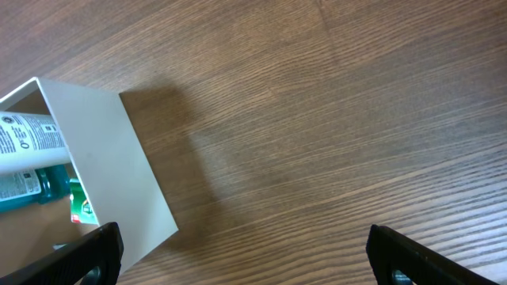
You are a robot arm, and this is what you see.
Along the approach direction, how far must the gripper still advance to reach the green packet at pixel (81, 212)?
17 centimetres
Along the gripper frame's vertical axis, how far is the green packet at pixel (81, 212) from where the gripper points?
13 centimetres down
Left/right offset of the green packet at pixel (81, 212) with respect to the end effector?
20 centimetres left
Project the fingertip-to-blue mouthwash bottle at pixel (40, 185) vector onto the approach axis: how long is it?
17 centimetres
